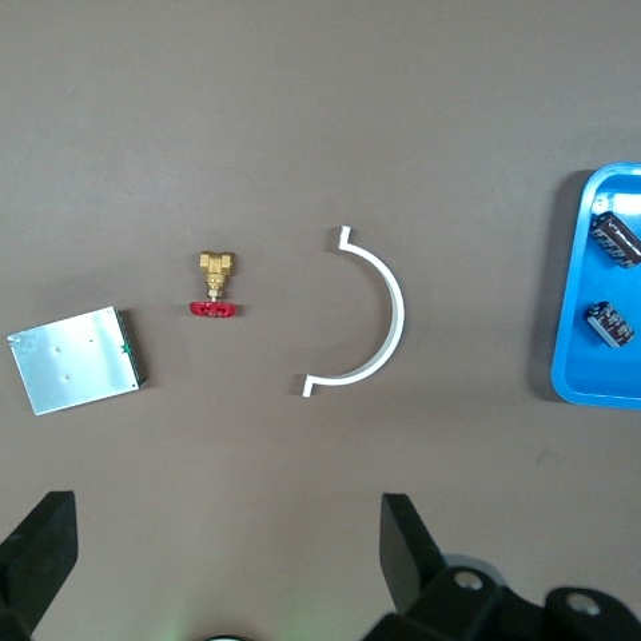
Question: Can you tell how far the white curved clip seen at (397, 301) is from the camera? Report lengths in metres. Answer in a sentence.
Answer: The estimated depth of the white curved clip seen at (397, 301) from the camera is 0.570 m.

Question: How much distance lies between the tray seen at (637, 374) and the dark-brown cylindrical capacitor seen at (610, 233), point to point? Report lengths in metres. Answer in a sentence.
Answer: From the tray seen at (637, 374) to the dark-brown cylindrical capacitor seen at (610, 233) it is 0.176 m.

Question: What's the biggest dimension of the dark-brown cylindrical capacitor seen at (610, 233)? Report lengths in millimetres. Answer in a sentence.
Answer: The length of the dark-brown cylindrical capacitor seen at (610, 233) is about 67 mm.

